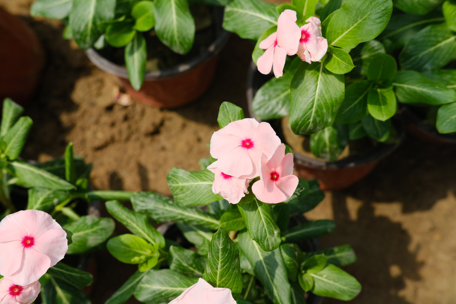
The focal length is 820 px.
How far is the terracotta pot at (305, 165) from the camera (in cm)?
73.1
